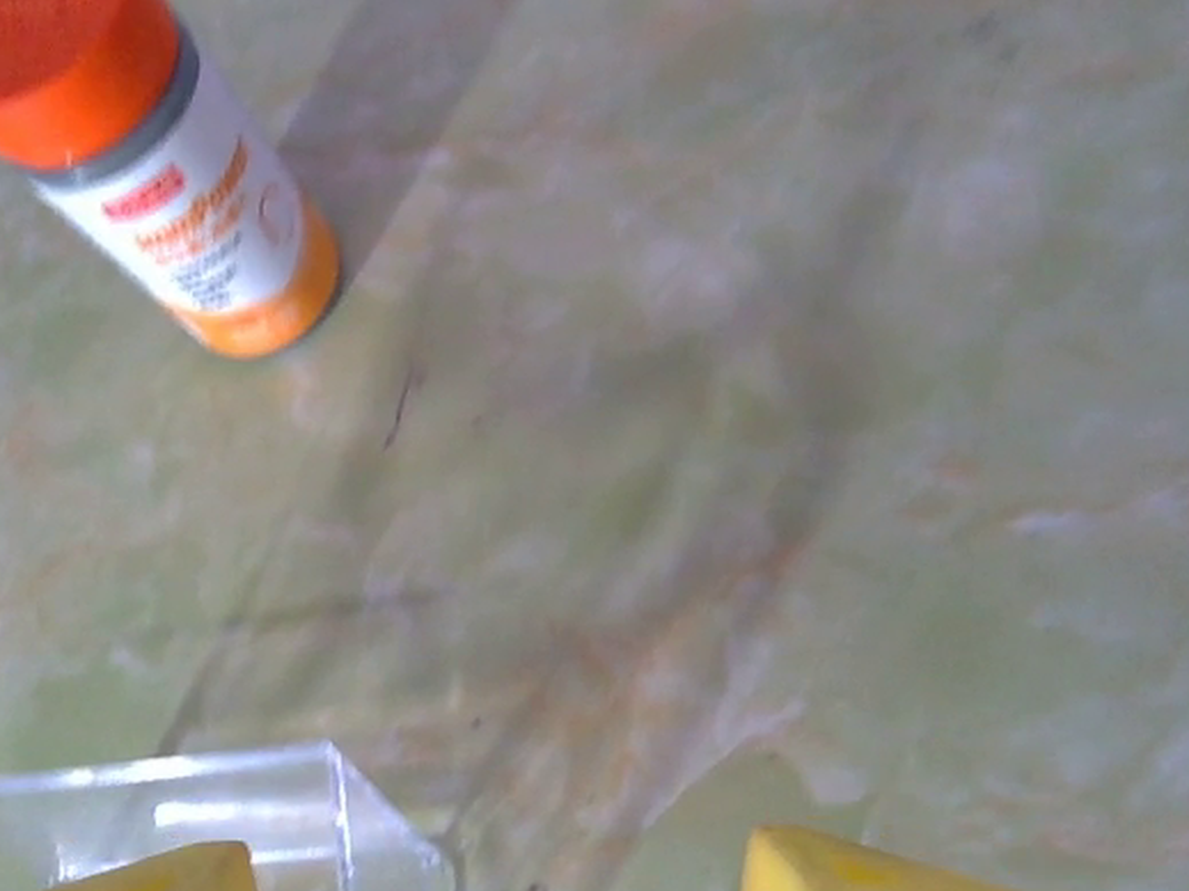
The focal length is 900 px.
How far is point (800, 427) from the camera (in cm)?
22.4
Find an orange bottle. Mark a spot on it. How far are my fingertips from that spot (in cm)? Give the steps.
Where the fingertips would meet: pixel (499, 877), depth ≈ 9.3 cm
Orange bottle: pixel (76, 74), depth ≈ 17.8 cm
Ahead = object depth − fingertip depth = 17.8 − 9.3 = 8.5 cm
Right of the fingertips ≈ -8.4 cm
Down from the fingertips ≈ -12.8 cm
Straight-line distance = √(ahead² + right² + down²) = √(8.5² + (-8.4)² + (-12.8)²) = 17.5 cm
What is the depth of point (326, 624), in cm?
24.2
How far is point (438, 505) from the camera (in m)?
0.24
